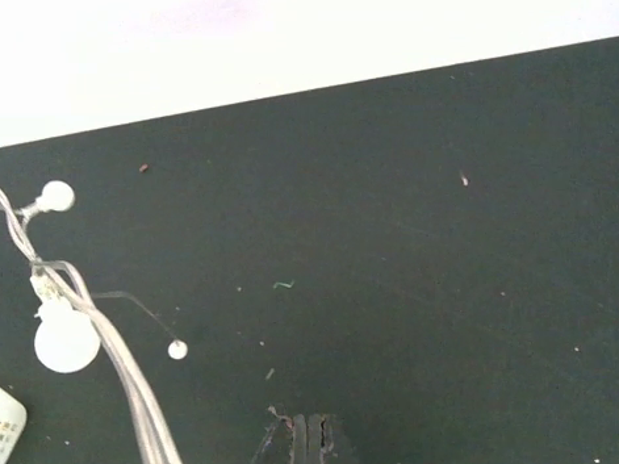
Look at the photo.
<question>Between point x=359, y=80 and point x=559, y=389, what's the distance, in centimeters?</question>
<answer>35.9 centimeters</answer>
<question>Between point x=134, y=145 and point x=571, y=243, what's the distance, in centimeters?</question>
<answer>47.2 centimeters</answer>
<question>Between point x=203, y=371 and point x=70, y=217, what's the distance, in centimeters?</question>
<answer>26.4 centimeters</answer>
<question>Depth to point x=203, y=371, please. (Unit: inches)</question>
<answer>17.7 inches</answer>
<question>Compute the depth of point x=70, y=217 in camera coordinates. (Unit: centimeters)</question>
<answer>58.1 centimeters</answer>
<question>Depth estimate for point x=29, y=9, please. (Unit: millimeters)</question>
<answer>491 millimeters</answer>
